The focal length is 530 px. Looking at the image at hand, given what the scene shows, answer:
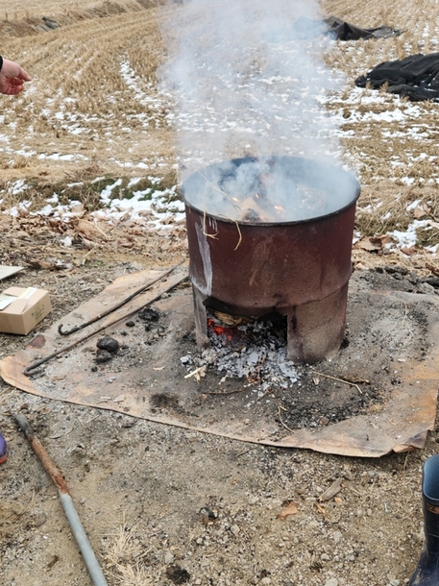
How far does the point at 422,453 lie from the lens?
2.75m

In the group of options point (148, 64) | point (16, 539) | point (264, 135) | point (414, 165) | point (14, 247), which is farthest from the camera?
point (148, 64)

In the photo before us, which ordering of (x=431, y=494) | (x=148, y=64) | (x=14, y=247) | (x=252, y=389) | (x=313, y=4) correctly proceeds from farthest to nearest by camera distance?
1. (x=313, y=4)
2. (x=148, y=64)
3. (x=14, y=247)
4. (x=252, y=389)
5. (x=431, y=494)

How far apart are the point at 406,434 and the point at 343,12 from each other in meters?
24.6

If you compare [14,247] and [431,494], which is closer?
[431,494]

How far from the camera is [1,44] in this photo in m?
19.3

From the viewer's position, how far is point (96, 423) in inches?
124

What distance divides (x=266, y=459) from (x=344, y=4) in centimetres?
2834

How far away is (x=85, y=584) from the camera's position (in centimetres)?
224

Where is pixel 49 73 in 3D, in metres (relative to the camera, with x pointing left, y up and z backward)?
(4.46, 5.76, -14.97)

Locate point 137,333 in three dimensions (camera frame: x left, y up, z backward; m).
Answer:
(0.59, -0.31, -3.92)

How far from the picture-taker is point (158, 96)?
12526mm

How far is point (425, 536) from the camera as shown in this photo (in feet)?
7.33

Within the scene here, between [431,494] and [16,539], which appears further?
[16,539]

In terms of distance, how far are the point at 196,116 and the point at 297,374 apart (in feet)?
28.7

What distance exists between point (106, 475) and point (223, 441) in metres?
0.65

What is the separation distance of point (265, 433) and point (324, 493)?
0.49 meters

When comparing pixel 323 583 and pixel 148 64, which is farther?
pixel 148 64

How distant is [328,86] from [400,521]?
1205 cm

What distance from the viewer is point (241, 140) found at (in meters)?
8.87

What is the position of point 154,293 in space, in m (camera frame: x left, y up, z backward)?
(0.53, -0.01, -4.44)

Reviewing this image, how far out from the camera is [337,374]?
131 inches

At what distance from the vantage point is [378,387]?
10.5ft
